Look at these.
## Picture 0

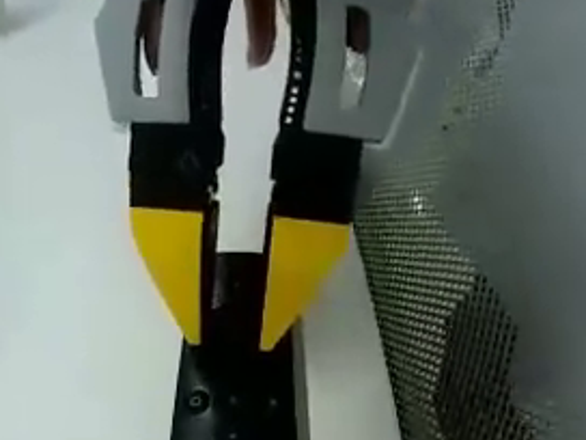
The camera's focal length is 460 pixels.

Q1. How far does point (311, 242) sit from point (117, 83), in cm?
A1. Around 7.0 centimetres

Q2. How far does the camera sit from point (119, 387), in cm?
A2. Around 14.6 centimetres

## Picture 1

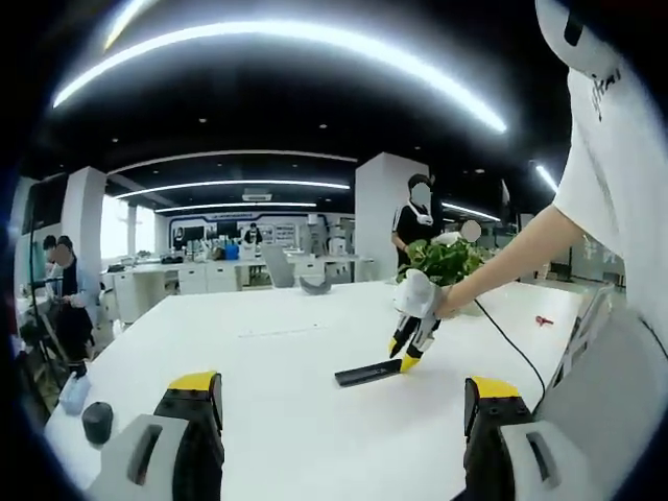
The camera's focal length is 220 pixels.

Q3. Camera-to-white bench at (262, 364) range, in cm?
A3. Around 40.8 centimetres

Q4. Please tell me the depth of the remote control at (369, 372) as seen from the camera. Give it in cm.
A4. Around 38.2 centimetres

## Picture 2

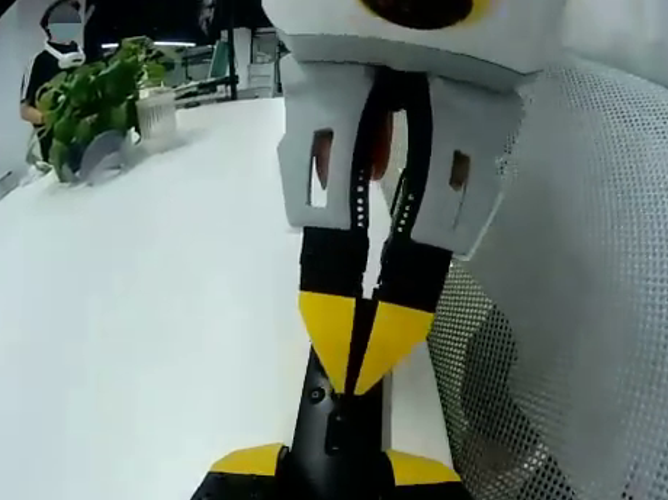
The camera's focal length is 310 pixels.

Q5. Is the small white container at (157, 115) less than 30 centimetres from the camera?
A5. Nope

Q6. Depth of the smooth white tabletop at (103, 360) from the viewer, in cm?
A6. Around 15.1 centimetres

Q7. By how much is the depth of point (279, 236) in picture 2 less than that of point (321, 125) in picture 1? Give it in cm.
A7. 227.8 centimetres

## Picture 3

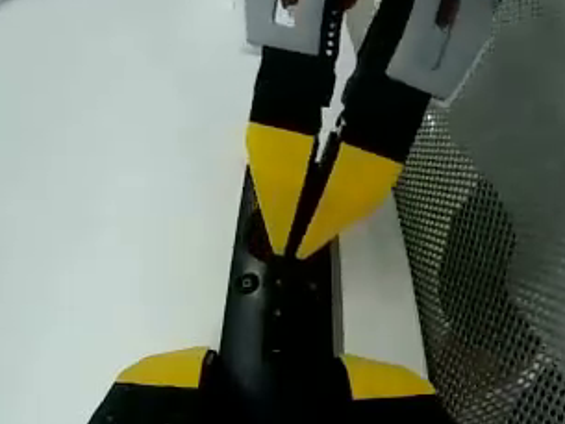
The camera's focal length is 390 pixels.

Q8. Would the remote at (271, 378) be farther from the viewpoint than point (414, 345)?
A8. Nope

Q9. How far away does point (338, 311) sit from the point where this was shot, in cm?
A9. Around 14.8 centimetres

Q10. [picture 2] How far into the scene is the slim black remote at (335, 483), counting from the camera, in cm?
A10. Around 8.6 centimetres

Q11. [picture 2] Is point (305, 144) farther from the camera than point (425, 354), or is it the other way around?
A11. Point (425, 354)

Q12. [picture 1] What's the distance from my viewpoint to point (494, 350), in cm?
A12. Around 41.3 centimetres

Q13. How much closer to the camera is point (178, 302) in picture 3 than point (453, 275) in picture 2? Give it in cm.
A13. 3.8 centimetres

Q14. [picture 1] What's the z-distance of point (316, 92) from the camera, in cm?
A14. Around 189.0 centimetres

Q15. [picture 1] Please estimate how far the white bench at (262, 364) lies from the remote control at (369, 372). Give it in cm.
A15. Around 22.1 centimetres

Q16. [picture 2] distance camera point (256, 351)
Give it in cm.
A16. Around 16.8 centimetres

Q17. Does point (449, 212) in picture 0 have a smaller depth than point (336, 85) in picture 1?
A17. Yep

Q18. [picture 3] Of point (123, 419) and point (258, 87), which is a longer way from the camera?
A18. Point (258, 87)

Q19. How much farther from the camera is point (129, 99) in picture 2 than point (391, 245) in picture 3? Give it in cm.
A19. 22.9 centimetres

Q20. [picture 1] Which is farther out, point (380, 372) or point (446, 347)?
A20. Point (446, 347)

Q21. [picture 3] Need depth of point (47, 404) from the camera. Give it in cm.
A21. Around 11.8 centimetres

